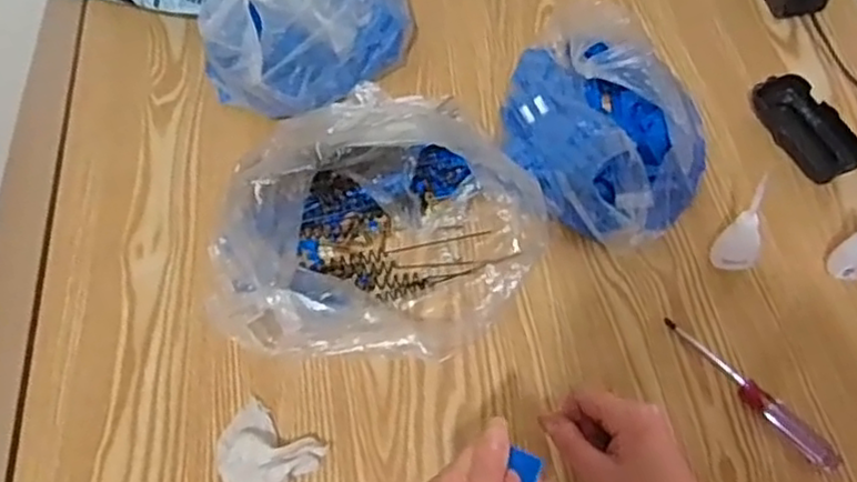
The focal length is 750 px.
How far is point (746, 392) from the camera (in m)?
0.54
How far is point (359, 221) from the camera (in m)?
0.53
